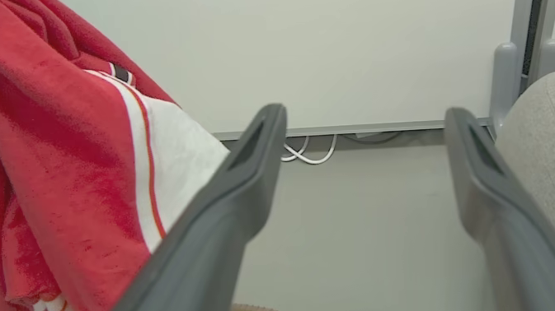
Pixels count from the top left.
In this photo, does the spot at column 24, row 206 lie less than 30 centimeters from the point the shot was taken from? Yes
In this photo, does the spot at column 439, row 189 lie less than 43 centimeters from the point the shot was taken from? No
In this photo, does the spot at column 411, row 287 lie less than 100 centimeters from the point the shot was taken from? Yes
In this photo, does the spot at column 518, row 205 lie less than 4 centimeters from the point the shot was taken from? No
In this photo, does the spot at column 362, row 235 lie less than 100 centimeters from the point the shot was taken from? Yes
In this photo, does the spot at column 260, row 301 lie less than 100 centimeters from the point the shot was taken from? Yes
